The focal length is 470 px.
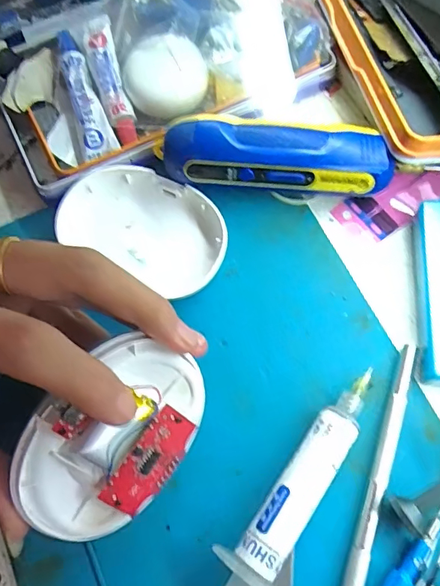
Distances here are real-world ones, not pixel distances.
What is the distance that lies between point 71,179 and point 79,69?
67 millimetres

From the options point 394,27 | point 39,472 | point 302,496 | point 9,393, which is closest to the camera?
point 39,472

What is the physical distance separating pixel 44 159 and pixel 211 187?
9.8 centimetres

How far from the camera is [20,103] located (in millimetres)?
266

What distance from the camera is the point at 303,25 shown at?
27.0 centimetres

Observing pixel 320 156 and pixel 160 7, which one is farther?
pixel 160 7

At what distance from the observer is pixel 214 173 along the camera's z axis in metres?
0.235

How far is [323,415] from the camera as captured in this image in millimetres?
205

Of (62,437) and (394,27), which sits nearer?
(62,437)

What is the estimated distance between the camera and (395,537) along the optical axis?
20.3 centimetres

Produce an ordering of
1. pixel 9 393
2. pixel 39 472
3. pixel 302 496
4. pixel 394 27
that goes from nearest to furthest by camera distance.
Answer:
pixel 39 472 → pixel 302 496 → pixel 9 393 → pixel 394 27

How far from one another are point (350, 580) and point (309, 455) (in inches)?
2.01

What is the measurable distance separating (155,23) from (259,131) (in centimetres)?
10.2

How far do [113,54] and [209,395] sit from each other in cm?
20.3

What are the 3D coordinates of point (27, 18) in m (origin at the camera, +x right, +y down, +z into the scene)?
(-0.114, -0.162, 0.275)

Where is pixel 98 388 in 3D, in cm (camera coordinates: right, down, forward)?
(-4.2, 3.3, 16.0)

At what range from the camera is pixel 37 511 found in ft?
0.571

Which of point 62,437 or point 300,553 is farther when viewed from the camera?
point 300,553

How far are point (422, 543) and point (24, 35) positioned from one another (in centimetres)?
33.6

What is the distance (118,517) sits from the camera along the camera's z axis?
0.611ft

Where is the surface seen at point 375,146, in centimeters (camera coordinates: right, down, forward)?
(7.5, -7.1, 22.4)

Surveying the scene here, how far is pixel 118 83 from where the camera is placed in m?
0.264

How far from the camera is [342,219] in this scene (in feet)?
0.837
